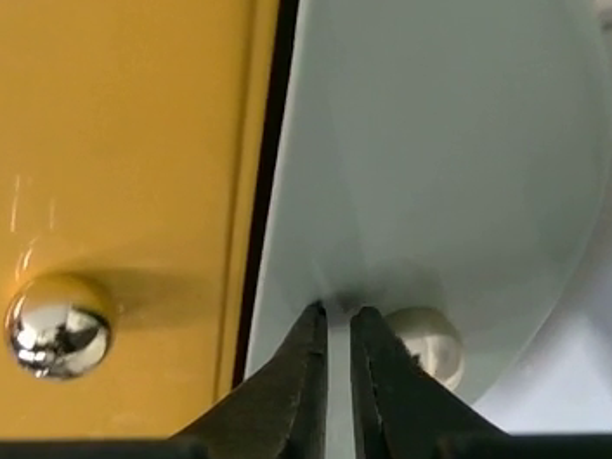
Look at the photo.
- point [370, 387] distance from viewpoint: 10.1 cm
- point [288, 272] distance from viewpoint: 15.1 cm
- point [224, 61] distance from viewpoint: 11.8 cm
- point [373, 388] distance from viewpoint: 9.8 cm
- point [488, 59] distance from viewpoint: 12.5 cm
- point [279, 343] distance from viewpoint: 11.8 cm
